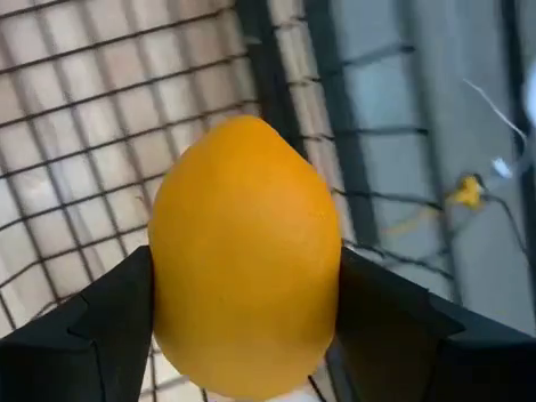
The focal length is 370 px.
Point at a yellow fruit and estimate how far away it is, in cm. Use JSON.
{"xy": [245, 235], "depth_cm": 8.2}
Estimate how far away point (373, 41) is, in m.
0.242
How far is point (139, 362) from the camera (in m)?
0.082
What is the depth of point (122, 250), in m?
0.242
